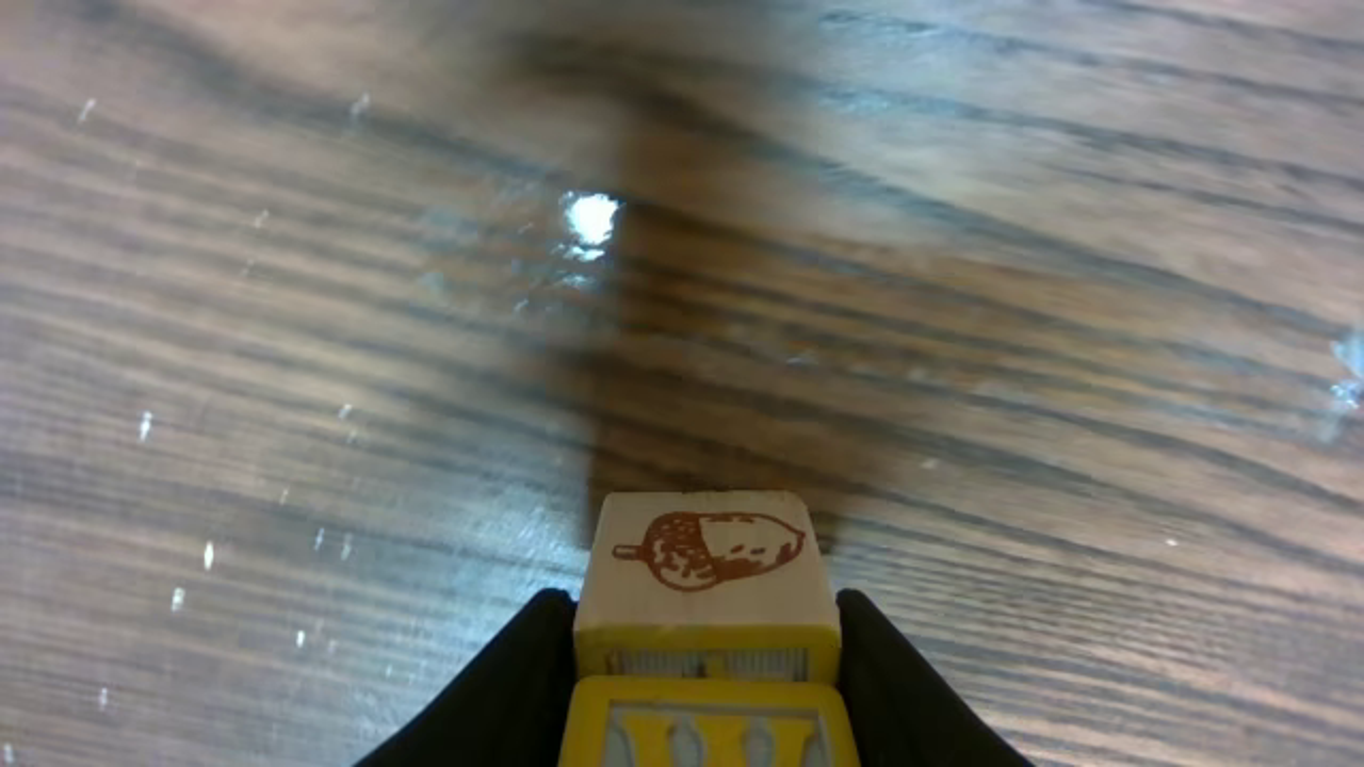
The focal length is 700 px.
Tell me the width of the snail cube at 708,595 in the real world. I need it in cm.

2.9cm

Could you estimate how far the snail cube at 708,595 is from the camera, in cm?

8.1cm

